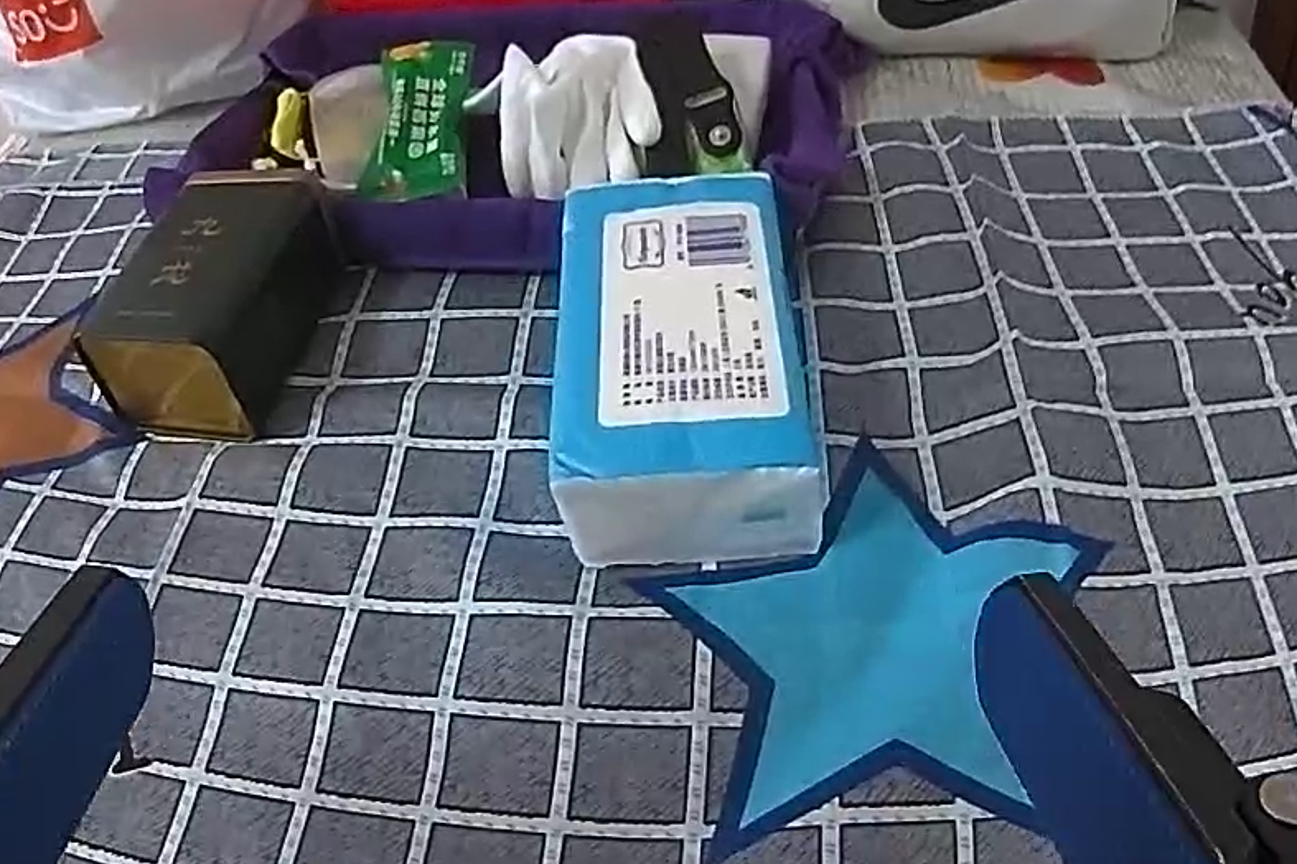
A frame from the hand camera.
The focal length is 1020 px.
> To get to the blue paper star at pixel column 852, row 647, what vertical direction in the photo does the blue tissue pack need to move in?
Down.
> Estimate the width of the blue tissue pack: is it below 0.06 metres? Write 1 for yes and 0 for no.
0
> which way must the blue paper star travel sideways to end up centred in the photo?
Left.
